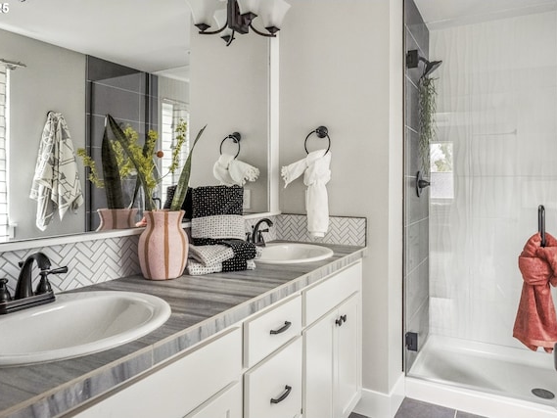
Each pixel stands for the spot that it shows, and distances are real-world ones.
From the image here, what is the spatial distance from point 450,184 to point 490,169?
23 cm

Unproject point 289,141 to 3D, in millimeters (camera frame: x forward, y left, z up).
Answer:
(2402, -62, 388)

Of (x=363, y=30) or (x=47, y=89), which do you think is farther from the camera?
(x=363, y=30)

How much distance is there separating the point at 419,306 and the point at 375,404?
0.65 meters

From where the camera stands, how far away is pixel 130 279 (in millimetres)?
1436

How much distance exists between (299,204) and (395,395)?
3.85 ft

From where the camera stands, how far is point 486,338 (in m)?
2.48

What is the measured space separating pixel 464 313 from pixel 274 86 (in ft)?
5.81

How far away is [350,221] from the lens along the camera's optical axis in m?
2.23

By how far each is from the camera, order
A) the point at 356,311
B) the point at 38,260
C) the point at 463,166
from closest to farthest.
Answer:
1. the point at 38,260
2. the point at 356,311
3. the point at 463,166

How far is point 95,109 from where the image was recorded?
1340 millimetres

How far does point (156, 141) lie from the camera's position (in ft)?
5.18

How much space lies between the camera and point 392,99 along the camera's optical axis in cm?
216

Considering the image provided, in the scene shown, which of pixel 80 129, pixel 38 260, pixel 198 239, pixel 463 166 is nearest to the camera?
pixel 38 260

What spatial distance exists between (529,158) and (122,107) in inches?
82.9

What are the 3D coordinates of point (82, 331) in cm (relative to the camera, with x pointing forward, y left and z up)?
(111, 52, -33)

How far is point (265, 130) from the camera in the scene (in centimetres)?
232

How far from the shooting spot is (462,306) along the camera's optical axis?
255 centimetres

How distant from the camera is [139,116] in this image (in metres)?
1.51

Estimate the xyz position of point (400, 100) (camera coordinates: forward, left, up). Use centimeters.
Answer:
(233, -68, 60)

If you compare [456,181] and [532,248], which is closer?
[532,248]

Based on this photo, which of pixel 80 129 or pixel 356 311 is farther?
pixel 356 311

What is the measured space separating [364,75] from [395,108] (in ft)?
0.80
